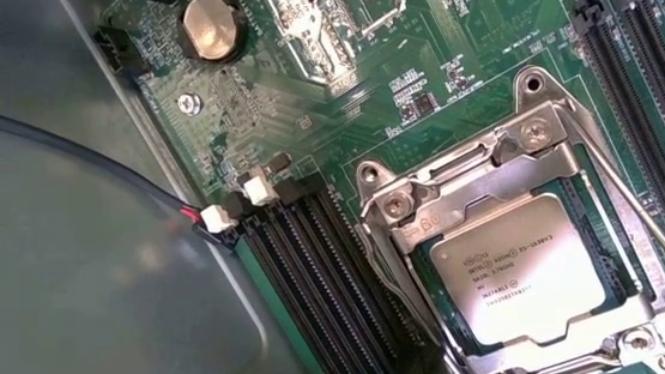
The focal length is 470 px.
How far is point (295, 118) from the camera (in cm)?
15.9
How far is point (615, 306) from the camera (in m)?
0.140
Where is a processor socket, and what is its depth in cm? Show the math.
Location: (515, 267)
Opposite edges: (458, 308), (583, 245)
Apparent size = √((583 − 458)² + (308 − 245)²) = 140 px
Physical size ≈ 4.3 cm
Depth = focal length × physical size ÷ apparent size = 470 × 4.3 ÷ 140 = 14.4 cm
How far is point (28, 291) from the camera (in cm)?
11.4
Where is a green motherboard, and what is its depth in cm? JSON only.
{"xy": [429, 28], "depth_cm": 13.9}
